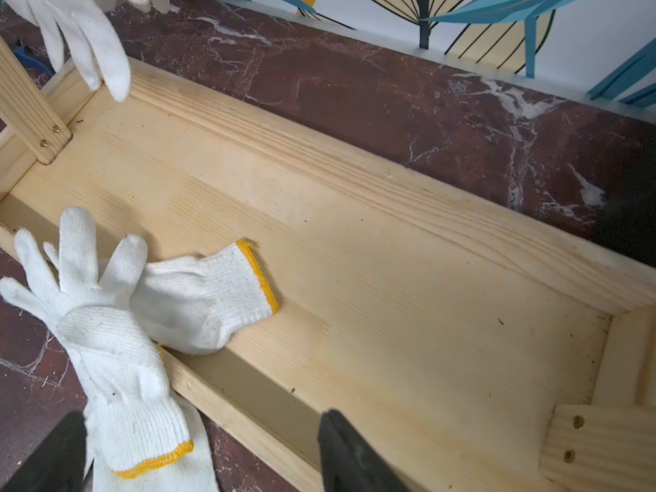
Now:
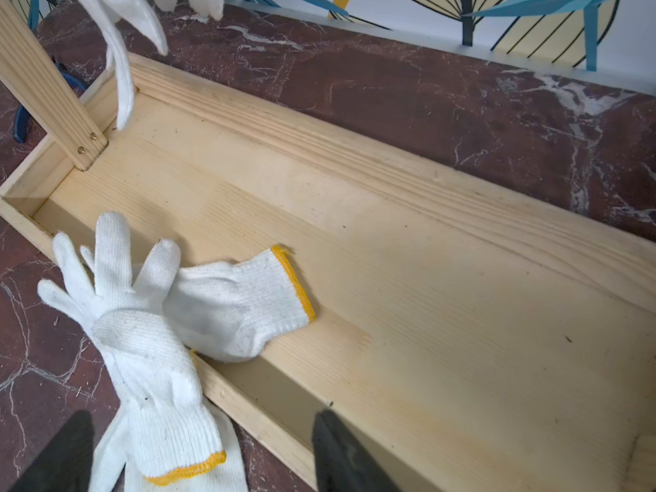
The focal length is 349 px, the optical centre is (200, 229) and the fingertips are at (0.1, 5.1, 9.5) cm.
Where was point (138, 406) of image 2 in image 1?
[105, 402]
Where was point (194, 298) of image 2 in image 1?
[161, 293]
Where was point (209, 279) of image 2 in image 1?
[176, 274]
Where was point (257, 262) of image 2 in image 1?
[222, 256]
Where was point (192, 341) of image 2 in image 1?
[159, 335]
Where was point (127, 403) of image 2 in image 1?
[95, 399]
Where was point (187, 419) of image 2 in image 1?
[155, 412]
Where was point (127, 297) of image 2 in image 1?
[93, 293]
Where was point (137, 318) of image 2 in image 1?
[103, 314]
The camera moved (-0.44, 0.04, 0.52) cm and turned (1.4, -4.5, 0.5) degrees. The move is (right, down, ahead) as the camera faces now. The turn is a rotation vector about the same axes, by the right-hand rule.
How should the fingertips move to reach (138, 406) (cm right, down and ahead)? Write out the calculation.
Match in image 1: (105, 402)
Lens distortion: small
With the camera's turn undone = (105, 402) rotated by (-1.4, 4.5, -0.5) degrees = (134, 410)
Shift in x = 134 - 138 = -4 px, too small to triangulate
Depth by eye ≈ 27.8 cm
Right of the camera ≈ -4.9 cm
Down from the camera ≈ 13.2 cm
From the fingertips = (right, down, depth) - fingertips = (-4.9, 13.2, 27.8) - (0.1, 5.1, 9.5) = (-5.0, 8.1, 18.3) cm
Between the fingers? no
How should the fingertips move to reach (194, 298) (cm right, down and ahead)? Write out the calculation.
Match in image 1: (161, 293)
Lens distortion: small
With the camera's turn undone = (161, 293) rotated by (-1.4, 4.5, -0.5) degrees = (189, 302)
Shift in x = 189 - 194 = -5 px, too small to triangulate
Depth by eye ≈ 31.4 cm
Right of the camera ≈ -0.5 cm
Down from the camera ≈ 5.8 cm
From the fingertips = (right, down, depth) - fingertips = (-0.5, 5.8, 31.4) - (0.1, 5.1, 9.5) = (-0.6, 0.7, 21.9) cm
Between the fingers? no
